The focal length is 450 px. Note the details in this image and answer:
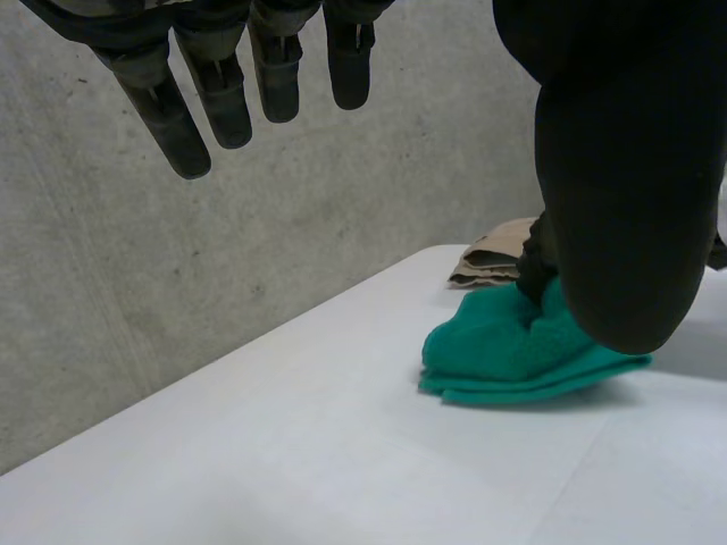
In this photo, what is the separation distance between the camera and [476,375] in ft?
1.41

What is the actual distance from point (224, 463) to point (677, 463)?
37.9 centimetres

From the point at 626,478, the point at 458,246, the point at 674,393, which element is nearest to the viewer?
the point at 626,478

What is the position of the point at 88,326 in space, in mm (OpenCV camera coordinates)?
(-366, 66, 586)

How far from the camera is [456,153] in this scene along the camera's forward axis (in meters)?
1.08

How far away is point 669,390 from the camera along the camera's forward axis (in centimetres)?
36.9

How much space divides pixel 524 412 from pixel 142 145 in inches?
23.16

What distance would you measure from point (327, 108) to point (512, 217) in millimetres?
678

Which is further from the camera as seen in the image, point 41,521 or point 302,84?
point 302,84

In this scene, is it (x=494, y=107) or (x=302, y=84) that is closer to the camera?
(x=302, y=84)

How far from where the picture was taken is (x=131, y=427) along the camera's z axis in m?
0.56

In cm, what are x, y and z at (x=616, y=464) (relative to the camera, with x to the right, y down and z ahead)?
(17.7, 13.3, 31.2)

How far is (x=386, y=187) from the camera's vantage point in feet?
3.06

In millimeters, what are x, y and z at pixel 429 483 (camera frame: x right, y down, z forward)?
(50, 159, 341)

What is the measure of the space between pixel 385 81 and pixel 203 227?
496mm

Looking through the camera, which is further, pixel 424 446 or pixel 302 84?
pixel 302 84

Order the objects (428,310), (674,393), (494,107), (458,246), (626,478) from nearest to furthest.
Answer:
(626,478)
(674,393)
(428,310)
(458,246)
(494,107)

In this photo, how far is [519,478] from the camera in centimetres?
32.3

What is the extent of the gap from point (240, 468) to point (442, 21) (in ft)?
3.35

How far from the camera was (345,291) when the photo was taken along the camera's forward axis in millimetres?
867

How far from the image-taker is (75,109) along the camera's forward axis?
564 mm

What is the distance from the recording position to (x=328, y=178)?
0.83 m

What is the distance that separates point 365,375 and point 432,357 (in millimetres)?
105
